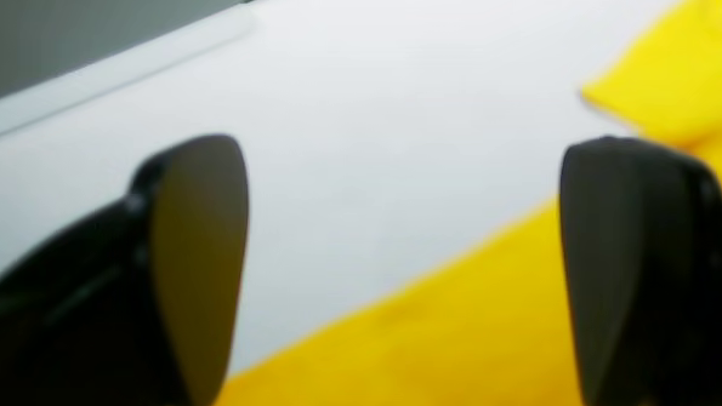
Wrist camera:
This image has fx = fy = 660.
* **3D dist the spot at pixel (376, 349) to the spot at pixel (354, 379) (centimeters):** 2.1
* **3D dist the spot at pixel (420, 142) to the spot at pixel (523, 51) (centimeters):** 13.0
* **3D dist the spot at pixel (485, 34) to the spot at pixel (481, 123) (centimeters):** 11.4
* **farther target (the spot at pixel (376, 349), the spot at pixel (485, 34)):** spot at pixel (485, 34)
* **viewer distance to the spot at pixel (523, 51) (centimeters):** 52.7
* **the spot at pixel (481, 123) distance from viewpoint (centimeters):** 47.8
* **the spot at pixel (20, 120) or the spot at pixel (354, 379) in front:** spot at pixel (354, 379)
